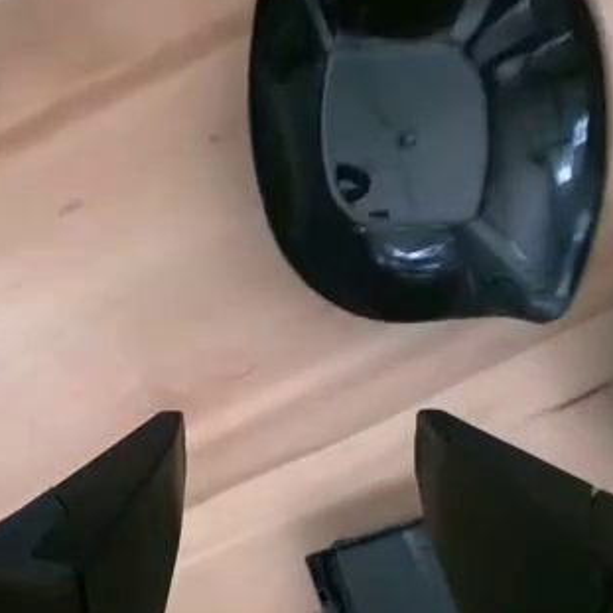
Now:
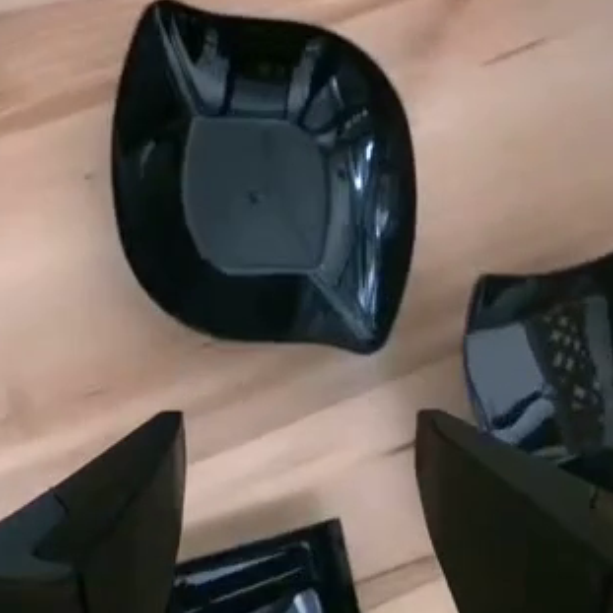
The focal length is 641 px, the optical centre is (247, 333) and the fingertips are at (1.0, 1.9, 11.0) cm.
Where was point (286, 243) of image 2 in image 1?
[443, 191]
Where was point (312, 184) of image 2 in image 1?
[473, 113]
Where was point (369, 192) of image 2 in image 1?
[556, 125]
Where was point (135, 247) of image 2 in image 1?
[279, 216]
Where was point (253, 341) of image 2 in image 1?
[406, 319]
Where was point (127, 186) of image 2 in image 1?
[268, 142]
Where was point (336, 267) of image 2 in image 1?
[507, 216]
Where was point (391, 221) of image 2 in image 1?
[582, 156]
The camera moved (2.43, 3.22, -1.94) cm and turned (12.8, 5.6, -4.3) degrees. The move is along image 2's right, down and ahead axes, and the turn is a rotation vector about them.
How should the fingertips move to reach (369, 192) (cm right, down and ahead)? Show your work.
Match in image 1: (556, 125)
Lens distortion: small
With the camera's turn undone = (556, 125) rotated by (-12.8, -5.6, 4.3) degrees = (480, 299)
Disparity in x = 480 - 369 = 111 px
Pixels from centre = 480 - 247 = 233 px
Depth = (focal length * move right - pixels from centre * move ahead) / disparity = (641 * 2.43 - 233 * (-1.94)) / 111 = (1557.63 - (-452.02)) / 111 = 2009.65 / 111 = 18.1 cm
Right of the camera = (x - centre x) * depth / focal length = (369 - 247) * 18.1 / 641 = 3.4 cm
Down from the camera = (y - centre y) * depth / focal length = (192 - 333) * 18.1 / 641 = -4.0 cm
From the fingertips = (right, down, depth) - fingertips = (3.4, -4.0, 18.1) - (1.0, 1.9, 11.0) = (2.4, -5.9, 7.1) cm
Is that point where the fingertips would close? no
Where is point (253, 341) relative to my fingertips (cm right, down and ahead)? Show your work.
Match in image 1: (406, 319)
Lens distortion: small
With the camera's turn undone = (406, 319) rotated by (-12.8, -5.6, 4.3) degrees = (339, 473)
Disparity in y = 473 - 341 = 132 px
Pixels from centre = 473 - 333 = 140 px
Depth = (focal length * move down - pixels from centre * move ahead) / disparity = (641 * 3.22 - 140 * (-1.94)) / 132 = (2064.02 - (-271.6)) / 132 = 2335.62 / 132 = 17.7 cm
Right of the camera = (x - centre x) * depth / focal length = (253 - 247) * 17.7 / 641 = 0.2 cm
Down from the camera = (y - centre y) * depth / focal length = (341 - 333) * 17.7 / 641 = 0.2 cm
From the fingertips = (right, down, depth) - fingertips = (0.2, 0.2, 17.7) - (1.0, 1.9, 11.0) = (-0.8, -1.7, 6.7) cm
Is that point where the fingertips would close? no
